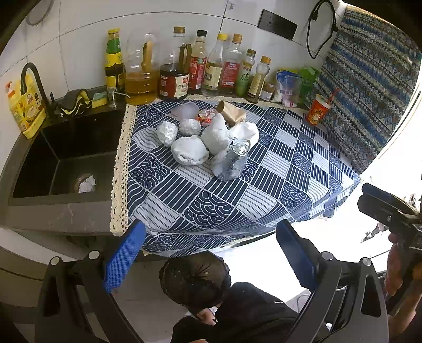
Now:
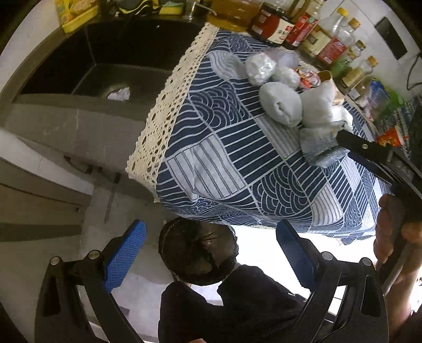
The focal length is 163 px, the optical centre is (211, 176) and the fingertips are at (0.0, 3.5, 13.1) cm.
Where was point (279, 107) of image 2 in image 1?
[183, 157]
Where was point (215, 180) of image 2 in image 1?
[160, 218]
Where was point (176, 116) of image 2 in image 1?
[126, 190]
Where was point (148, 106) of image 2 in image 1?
[109, 190]
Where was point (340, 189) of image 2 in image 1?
[266, 183]
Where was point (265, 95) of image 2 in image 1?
[173, 153]
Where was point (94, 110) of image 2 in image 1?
[78, 202]
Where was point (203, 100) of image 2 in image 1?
[138, 174]
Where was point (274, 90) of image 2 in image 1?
[178, 147]
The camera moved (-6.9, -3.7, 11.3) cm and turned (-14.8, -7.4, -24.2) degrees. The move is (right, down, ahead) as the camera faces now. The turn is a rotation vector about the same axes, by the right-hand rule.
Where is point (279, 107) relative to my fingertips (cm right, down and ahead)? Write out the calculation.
Match in image 1: (183, 157)
Lens distortion: too large to triangulate
Depth ≈ 18.6 cm
Right of the camera ≈ 8.9 cm
Down from the camera ≈ -8.9 cm
From the fingertips = (right, down, depth) − fingertips = (8.9, -8.9, 18.6) − (0.0, 3.5, 13.1) = (8.9, -12.4, 5.5) cm
Between the fingers? no
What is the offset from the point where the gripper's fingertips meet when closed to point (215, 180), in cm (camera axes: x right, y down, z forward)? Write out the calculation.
Match in image 1: (160, 218)
Lens distortion: too large to triangulate
Depth ≈ 17.8 cm
Right of the camera = (x − centre x) × depth ÷ focal length = (215 − 211) × 17.8 ÷ 163 = 0.4 cm
Down from the camera = (y − centre y) × depth ÷ focal length = (180 − 176) × 17.8 ÷ 163 = 0.4 cm
From the fingertips = (right, down, depth) − fingertips = (0.4, 0.4, 17.8) − (0.0, 3.5, 13.1) = (0.4, -3.1, 4.7) cm
Between the fingers? no
